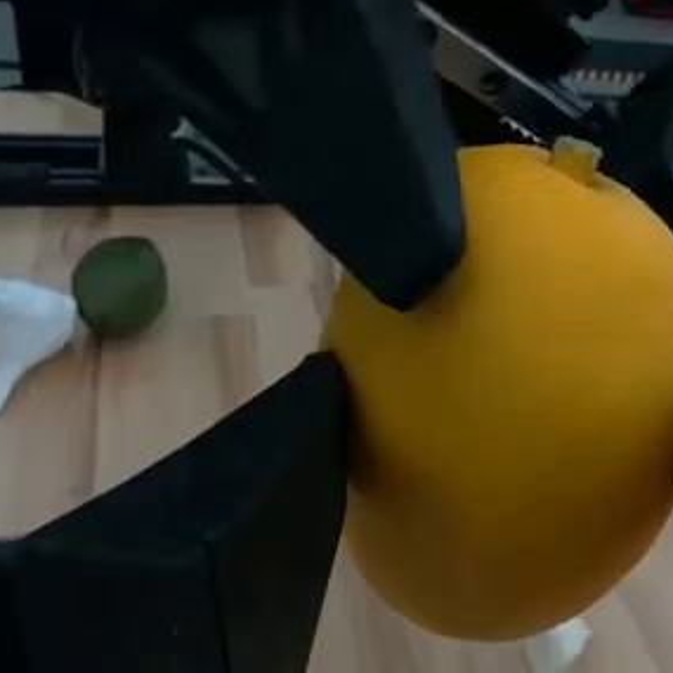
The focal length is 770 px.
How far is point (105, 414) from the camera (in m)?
0.42
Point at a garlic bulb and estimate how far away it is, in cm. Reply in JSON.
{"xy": [20, 315], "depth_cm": 41.0}
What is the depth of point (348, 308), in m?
0.10
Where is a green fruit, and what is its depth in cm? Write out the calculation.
Location: (119, 282)
Edge pixels: (107, 239), (135, 334)
Size in the image = √((135 − 107)² + (334 − 239)²) = 99 px
Physical size ≈ 6.1 cm
Distance from the camera = focal length × physical size ÷ size in the image = 770 × 6.1 ÷ 99 = 47.4 cm
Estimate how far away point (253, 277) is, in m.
0.54
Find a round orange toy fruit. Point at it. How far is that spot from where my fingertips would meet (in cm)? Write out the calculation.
Where the fingertips would meet: pixel (524, 384), depth ≈ 10.9 cm
Round orange toy fruit: pixel (523, 381), depth ≈ 8.7 cm
Ahead = object depth − fingertip depth = 8.7 − 10.9 = -2.2 cm
Right of the fingertips ≈ -0.2 cm
Down from the fingertips ≈ -0.4 cm
Total distance = √(ahead² + right² + down²) = √((-2.2)² + (-0.2)² + (-0.4)²) = 2.2 cm
